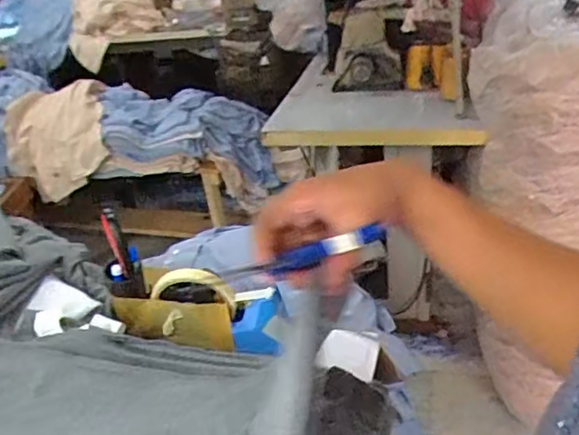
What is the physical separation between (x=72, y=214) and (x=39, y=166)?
7.54 inches

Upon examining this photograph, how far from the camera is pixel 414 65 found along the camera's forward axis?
54.92 inches

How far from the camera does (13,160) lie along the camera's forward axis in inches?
75.13

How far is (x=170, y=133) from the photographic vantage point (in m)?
1.629

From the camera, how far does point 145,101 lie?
169.4 cm

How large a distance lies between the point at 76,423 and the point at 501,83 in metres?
0.999

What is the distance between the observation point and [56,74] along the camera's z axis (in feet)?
6.812

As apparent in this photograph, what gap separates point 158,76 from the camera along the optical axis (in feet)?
6.810

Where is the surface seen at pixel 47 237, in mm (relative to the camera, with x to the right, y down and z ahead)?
(-323, 26, 783)

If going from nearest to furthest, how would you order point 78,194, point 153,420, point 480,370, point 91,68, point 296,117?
point 153,420 → point 296,117 → point 480,370 → point 78,194 → point 91,68

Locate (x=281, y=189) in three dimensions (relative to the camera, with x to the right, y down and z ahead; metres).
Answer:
(-0.023, -0.083, 1.737)

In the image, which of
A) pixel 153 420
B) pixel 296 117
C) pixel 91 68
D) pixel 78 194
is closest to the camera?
pixel 153 420

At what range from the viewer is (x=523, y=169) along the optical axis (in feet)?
3.801

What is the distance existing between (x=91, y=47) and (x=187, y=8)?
0.376 meters

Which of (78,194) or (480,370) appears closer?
(480,370)

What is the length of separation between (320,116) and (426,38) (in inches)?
11.88

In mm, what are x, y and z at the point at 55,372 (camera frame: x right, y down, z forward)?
(-197, 130, 491)

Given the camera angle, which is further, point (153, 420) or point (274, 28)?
point (274, 28)

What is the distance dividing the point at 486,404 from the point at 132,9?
5.070 ft

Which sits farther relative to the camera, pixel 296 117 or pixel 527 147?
pixel 296 117

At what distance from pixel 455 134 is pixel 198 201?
1.120 m

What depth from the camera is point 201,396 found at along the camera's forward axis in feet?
1.481

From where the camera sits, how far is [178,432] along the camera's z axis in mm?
407
